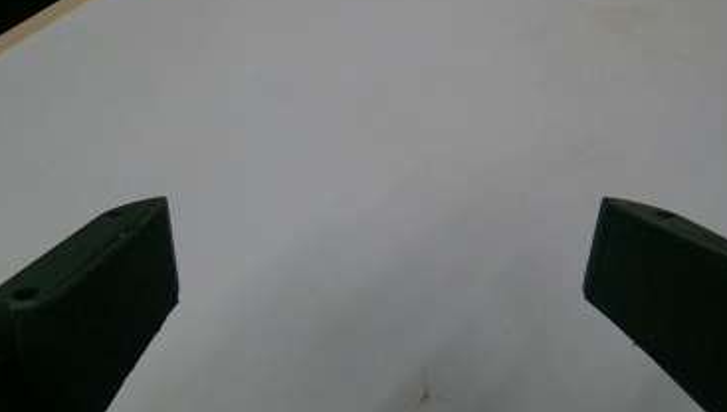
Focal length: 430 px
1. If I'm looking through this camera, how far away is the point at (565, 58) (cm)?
20.8 cm.
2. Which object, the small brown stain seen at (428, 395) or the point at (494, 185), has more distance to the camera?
The point at (494, 185).
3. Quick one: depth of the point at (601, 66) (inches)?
7.9 in.
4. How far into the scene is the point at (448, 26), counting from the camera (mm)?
236 mm.
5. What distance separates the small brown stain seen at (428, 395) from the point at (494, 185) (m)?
0.086 m.
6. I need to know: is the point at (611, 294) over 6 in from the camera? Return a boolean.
False
